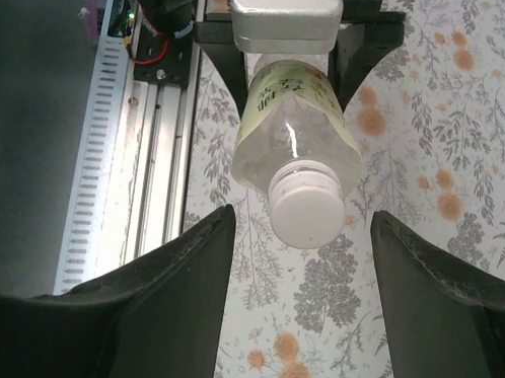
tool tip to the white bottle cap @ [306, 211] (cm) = 0.3
